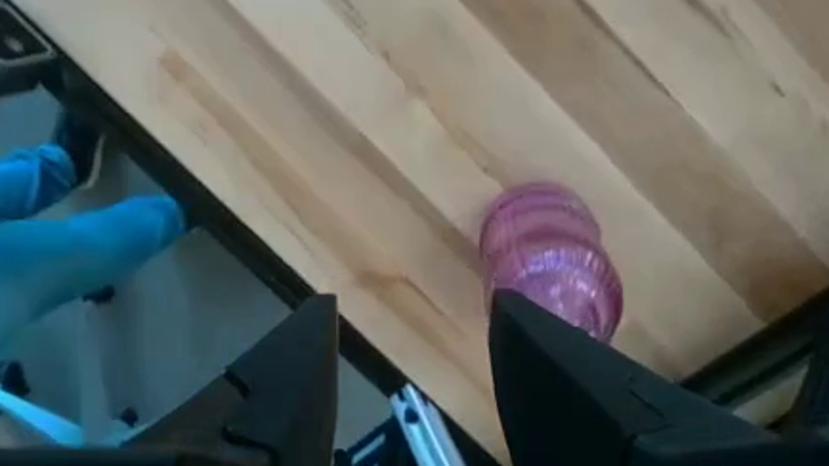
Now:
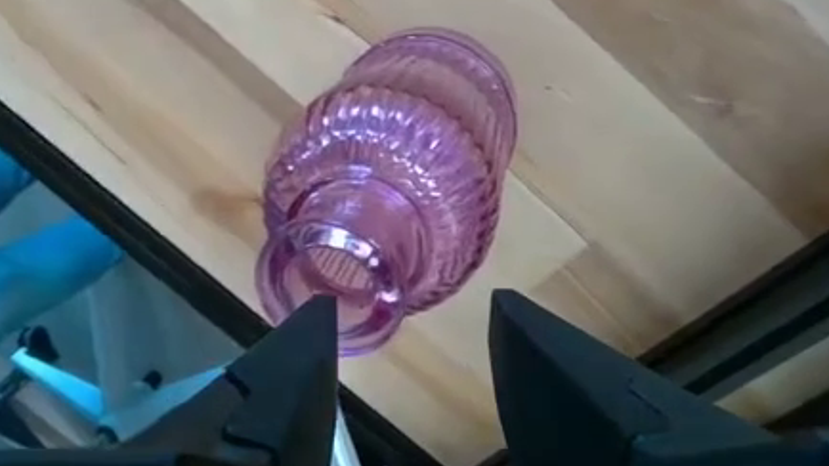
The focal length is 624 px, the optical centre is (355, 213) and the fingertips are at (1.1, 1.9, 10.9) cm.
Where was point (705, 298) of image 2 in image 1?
[700, 358]
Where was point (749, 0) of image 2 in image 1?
[738, 186]
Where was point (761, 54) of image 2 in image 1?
[741, 215]
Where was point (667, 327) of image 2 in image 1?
[674, 376]
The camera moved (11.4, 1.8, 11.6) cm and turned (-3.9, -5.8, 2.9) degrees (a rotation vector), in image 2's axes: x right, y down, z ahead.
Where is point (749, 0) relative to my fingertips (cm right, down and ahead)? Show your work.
In image 1: (738, 186)
Lens distortion: small
With the camera's turn undone = (738, 186) rotated by (3.9, 5.8, -2.9) degrees = (831, 117)
Disparity in y = 117 - 0 = 117 px
Pixels from centre = 117 - 213 = -96 px
Depth = (focal length * move down - pixels from centre * move ahead) / disparity = (624 * 1.8 - (-96) * 11.6) / 117 = (1123.2 - (-1113.6)) / 117 = 2236.8 / 117 = 19.1 cm
Right of the camera ≈ 12.2 cm
Down from the camera ≈ -6.6 cm
From the fingertips = (right, down, depth) - fingertips = (12.2, -6.6, 19.1) - (1.1, 1.9, 10.9) = (11.1, -8.5, 8.2) cm
Would closing now pinch that exact spot? no
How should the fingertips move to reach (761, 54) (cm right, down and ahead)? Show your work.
In image 1: (741, 215)
Lens distortion: small
With the camera's turn undone = (741, 215) rotated by (3.9, 5.8, -2.9) degrees = (834, 148)
Disparity in y = 148 - 54 = 94 px
Pixels from centre = 148 - 213 = -65 px
Depth = (focal length * move down - pixels from centre * move ahead) / disparity = (624 * 1.8 - (-65) * 11.6) / 94 = (1123.2 - (-754)) / 94 = 1877.2 / 94 = 20.0 cm
Right of the camera ≈ 13.2 cm
Down from the camera ≈ -5.1 cm
From the fingertips = (right, down, depth) - fingertips = (13.2, -5.1, 20.0) - (1.1, 1.9, 10.9) = (12.1, -7.0, 9.1) cm
Would closing now pinch that exact spot? no
